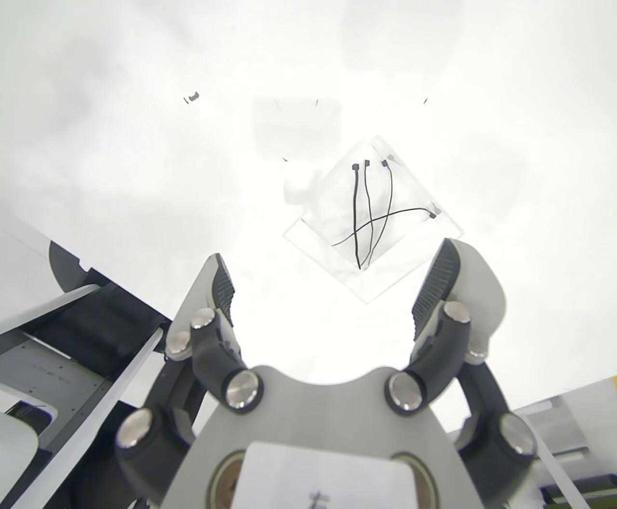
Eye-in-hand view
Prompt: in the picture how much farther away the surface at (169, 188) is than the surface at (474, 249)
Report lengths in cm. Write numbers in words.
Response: Ten centimetres.

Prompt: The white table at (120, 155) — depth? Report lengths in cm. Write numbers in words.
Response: Eighteen centimetres.

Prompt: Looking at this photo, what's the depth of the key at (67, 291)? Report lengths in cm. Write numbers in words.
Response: Not in the image.

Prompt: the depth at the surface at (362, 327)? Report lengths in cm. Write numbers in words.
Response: Twenty-five centimetres.

